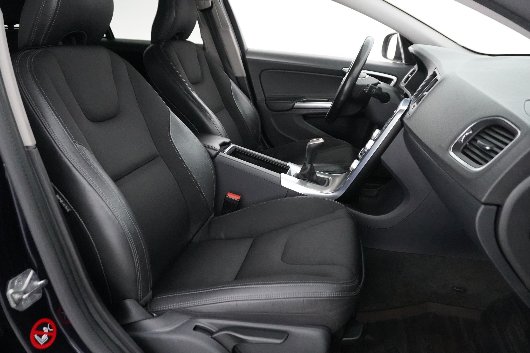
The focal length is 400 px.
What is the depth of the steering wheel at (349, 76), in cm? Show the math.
Opposite edges: (370, 36), (329, 123)
Physical size ≈ 39.3 cm
Size in the image = √((370 - 329)² + (123 - 36)²) = 96 px
Depth = focal length · physical size / size in the image = 400 · 39.3 / 96 = 163.7 cm
